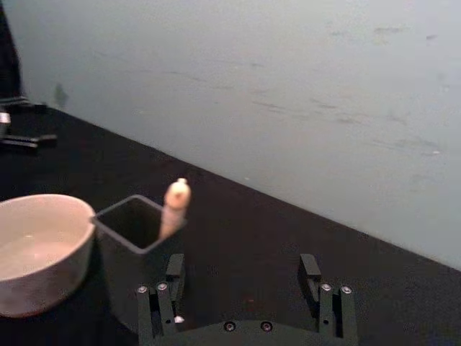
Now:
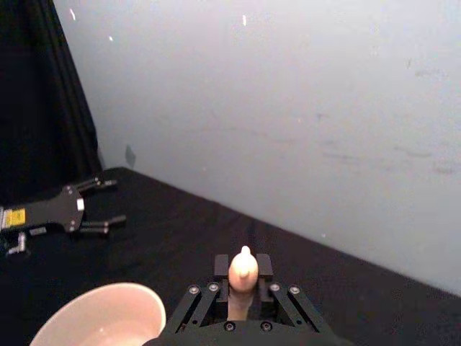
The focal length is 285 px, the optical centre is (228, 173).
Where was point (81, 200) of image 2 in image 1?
[5, 114]
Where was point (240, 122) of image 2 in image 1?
[181, 65]
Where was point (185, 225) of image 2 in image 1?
[118, 163]
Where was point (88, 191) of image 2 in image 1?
[14, 108]
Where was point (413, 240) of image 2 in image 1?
[317, 180]
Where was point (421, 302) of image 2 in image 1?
[316, 227]
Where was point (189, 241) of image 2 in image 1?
[121, 176]
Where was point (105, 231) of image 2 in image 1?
[33, 145]
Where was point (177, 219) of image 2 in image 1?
[110, 157]
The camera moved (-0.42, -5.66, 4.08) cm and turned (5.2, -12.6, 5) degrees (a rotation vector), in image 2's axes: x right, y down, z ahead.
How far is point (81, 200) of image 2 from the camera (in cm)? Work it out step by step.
Same point in image 1: (5, 114)
Lens distortion: small
With the camera's turn undone = (5, 114) rotated by (-5.2, 12.6, -5) degrees = (92, 161)
Shift in y = 161 - 200 = -39 px
Pixels from centre = 161 - 173 = -12 px
Depth = (focal length * move down - pixels from centre * move ahead) / shift = (285 * (-5.66) - (-12) * 4.08) / (-39) = (-1613.1 - (-48.96)) / (-39) = -1564.14 / (-39) = 40.1 cm
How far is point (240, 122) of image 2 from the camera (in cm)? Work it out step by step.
Same point in image 1: (181, 65)
Lens distortion: small
With the camera's turn undone = (181, 65) rotated by (-5.2, 12.6, -5) degrees = (237, 97)
Shift in y = 97 - 122 = -25 px
Pixels from centre = 97 - 173 = -76 px
Depth = (focal length * move down - pixels from centre * move ahead) / shift = (285 * (-5.66) - (-76) * 4.08) / (-25) = (-1613.1 - (-310.08)) / (-25) = -1303.02 / (-25) = 52.1 cm
